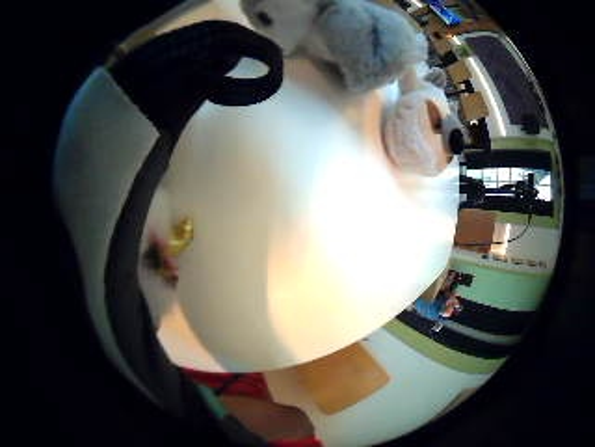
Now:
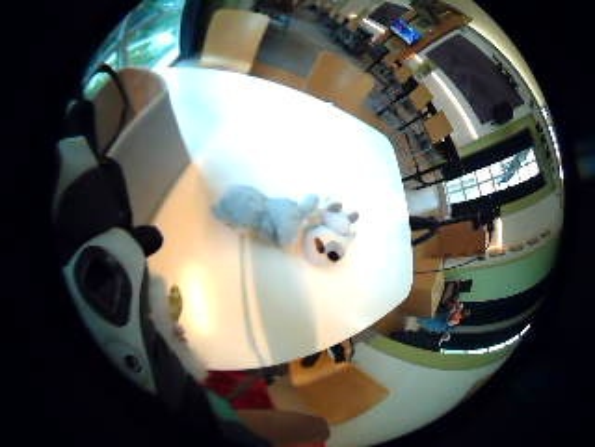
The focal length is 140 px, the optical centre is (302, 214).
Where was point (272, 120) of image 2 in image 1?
out of view
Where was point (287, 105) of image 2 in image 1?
out of view
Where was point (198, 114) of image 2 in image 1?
out of view
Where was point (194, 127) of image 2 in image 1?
out of view
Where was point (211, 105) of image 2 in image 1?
out of view
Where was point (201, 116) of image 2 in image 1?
out of view
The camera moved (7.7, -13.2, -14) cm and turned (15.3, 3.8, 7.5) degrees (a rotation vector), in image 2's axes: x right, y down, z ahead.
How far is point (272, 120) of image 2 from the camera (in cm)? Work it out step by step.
In image 1: out of view, so can't triangulate
Estimated depth ≈ 31.3 cm
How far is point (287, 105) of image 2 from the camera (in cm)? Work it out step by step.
In image 1: out of view, so can't triangulate
Estimated depth ≈ 33.9 cm
